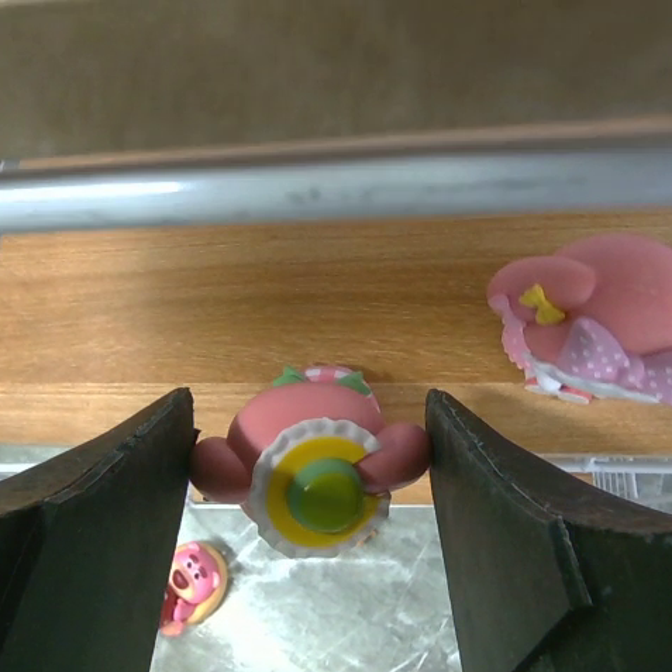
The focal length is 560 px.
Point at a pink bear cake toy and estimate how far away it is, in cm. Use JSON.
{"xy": [610, 317], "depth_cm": 12.1}
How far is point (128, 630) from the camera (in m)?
0.100
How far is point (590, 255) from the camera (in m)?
0.130
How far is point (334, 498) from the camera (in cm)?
12.1
